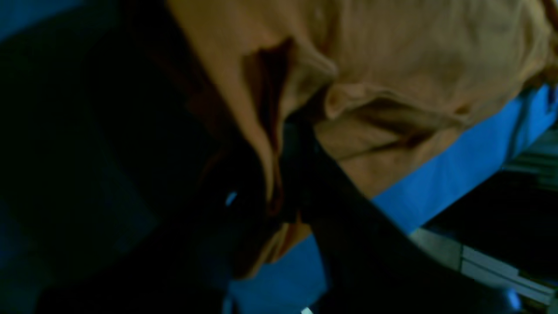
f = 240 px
how far away is the t-shirt seen at column 392, row 52 from the camera in this shot
Use cm.
approx. 14.8 cm
How far off is the table seen at column 457, row 165 from whoever took this picture? Use cm.
approx. 23.8 cm
The surface at column 42, row 229 or the surface at column 440, row 158: which one is nearer the camera?
the surface at column 42, row 229
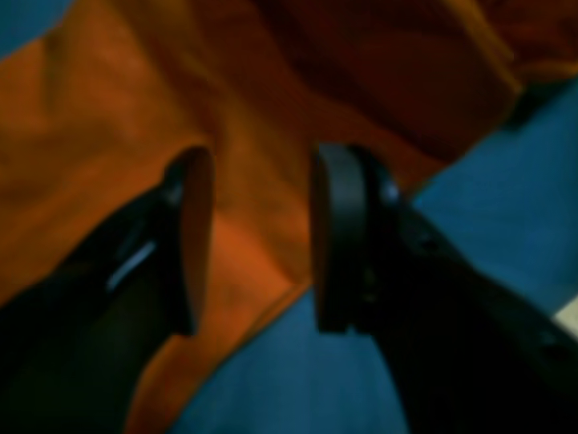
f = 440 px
how far away is the surface at column 9, row 70 from the camera in this shot
Use cm.
approx. 16.3 cm
How far off is the t-shirt seen at column 75, row 125 from whoever took this picture? Use cm.
approx. 16.5 cm
